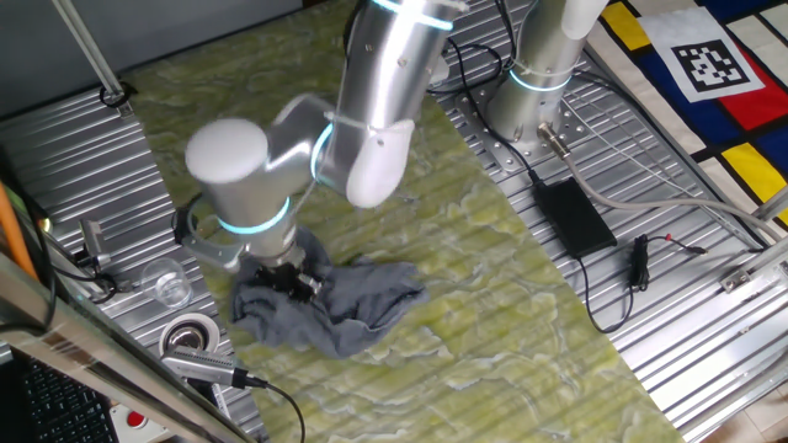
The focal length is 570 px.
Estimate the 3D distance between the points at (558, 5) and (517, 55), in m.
0.157
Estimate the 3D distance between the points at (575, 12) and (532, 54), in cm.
13.1
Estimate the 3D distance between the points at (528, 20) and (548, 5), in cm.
7.4
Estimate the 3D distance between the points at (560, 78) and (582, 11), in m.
0.174
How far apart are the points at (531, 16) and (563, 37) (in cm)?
7.1
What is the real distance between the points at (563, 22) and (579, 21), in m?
0.025
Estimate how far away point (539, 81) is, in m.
1.063
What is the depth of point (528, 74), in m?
1.059
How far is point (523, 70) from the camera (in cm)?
106.1
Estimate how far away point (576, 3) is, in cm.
87.9
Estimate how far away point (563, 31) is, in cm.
95.0
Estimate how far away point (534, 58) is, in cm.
102.2
